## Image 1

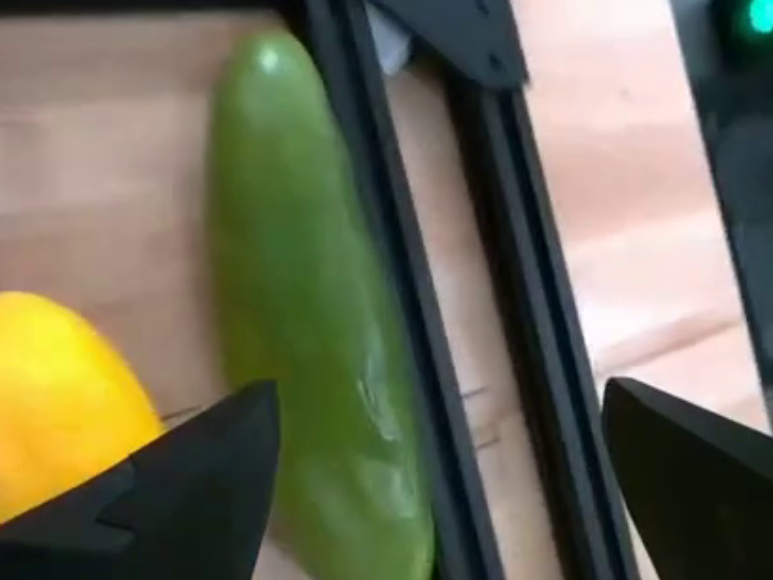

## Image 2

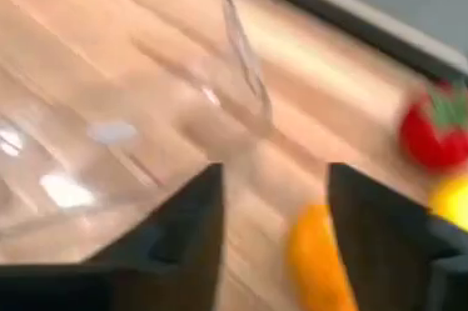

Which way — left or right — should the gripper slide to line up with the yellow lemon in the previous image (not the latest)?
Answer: left
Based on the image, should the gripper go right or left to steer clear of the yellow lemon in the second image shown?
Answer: left
